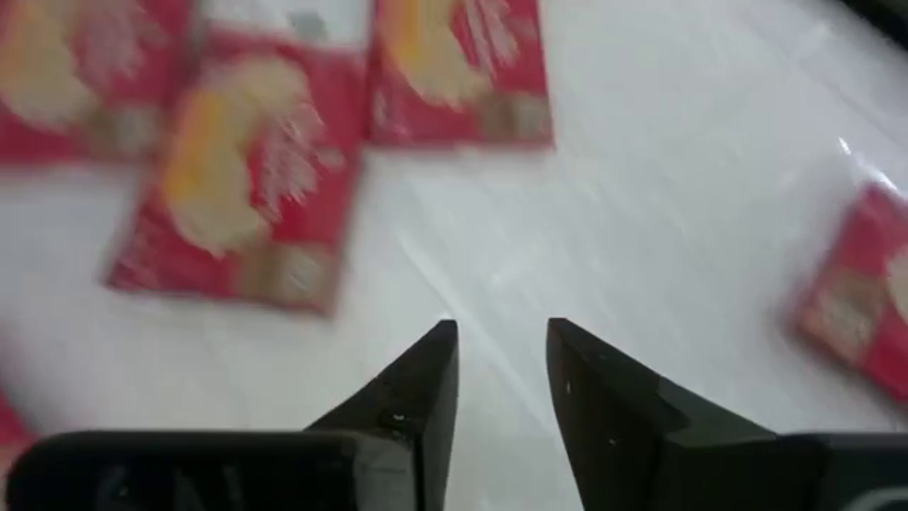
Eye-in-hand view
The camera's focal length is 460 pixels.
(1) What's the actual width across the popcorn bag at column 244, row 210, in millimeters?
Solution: Around 96 millimeters
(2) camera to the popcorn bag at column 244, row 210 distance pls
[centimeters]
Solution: Around 22 centimeters
